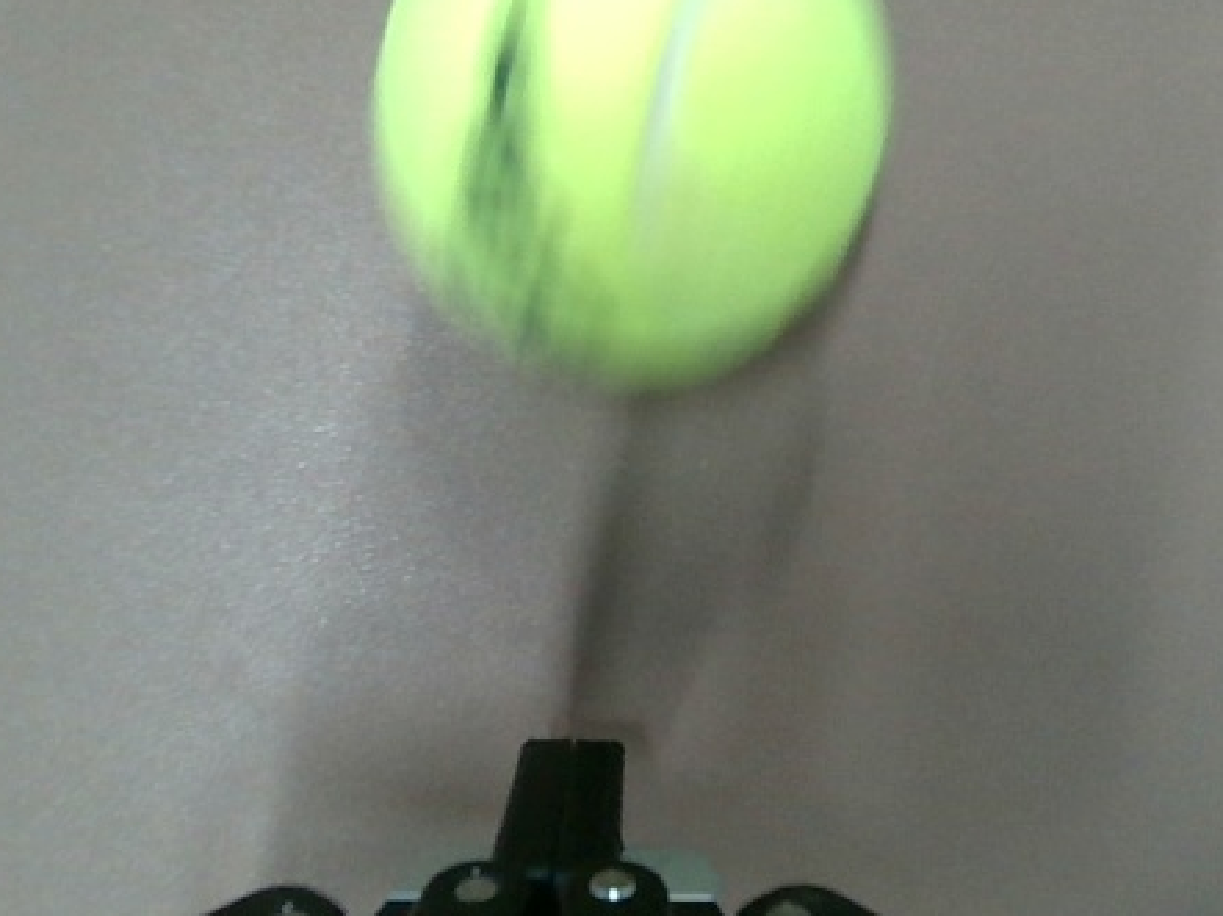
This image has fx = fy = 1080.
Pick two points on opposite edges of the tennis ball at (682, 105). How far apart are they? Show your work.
Real size ≈ 7.3 cm
Opposite edges: (387, 18), (878, 164)
Size in pixels = √((878 - 387)² + (164 - 18)²) = 512 px
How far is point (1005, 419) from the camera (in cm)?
16.7
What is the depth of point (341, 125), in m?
0.163
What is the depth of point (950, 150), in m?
0.169
